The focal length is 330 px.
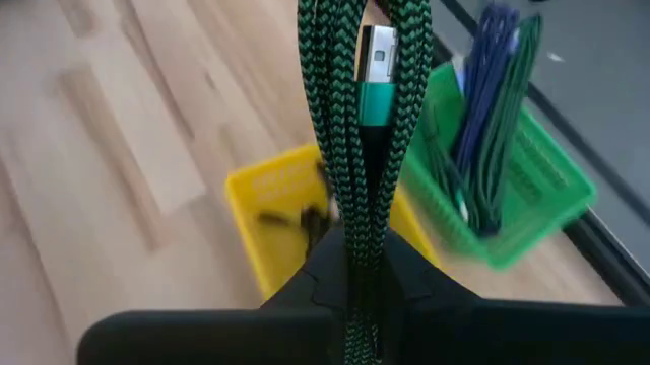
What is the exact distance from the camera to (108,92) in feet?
0.994

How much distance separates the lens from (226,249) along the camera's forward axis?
0.874ft

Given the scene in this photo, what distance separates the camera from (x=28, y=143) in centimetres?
28.1

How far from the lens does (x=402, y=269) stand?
0.074m

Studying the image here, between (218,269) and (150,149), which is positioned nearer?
(218,269)

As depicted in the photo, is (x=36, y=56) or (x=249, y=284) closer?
(x=249, y=284)

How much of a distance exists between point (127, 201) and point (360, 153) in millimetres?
259

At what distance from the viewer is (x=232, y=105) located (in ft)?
1.017

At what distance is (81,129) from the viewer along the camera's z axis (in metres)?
0.289

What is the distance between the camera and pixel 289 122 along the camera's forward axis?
1.017 ft

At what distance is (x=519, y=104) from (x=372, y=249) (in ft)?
0.798

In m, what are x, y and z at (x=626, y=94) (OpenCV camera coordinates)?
(1.331, -0.393, 1.429)

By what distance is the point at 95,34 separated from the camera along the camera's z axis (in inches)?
12.70

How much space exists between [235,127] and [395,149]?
0.248 metres

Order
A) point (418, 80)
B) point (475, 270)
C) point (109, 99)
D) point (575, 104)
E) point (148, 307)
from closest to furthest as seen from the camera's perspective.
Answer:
point (418, 80)
point (148, 307)
point (475, 270)
point (109, 99)
point (575, 104)

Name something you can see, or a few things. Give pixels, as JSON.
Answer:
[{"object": "green braided USB cable", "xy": [352, 122]}]

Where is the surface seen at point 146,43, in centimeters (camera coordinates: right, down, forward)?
(-17.4, -14.1, 32.4)

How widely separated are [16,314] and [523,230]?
1.279 feet
